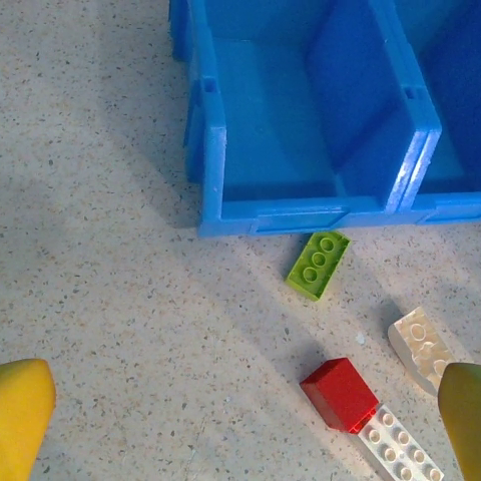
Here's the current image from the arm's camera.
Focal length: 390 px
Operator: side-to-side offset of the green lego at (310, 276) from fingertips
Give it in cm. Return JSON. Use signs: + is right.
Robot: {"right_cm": 5}
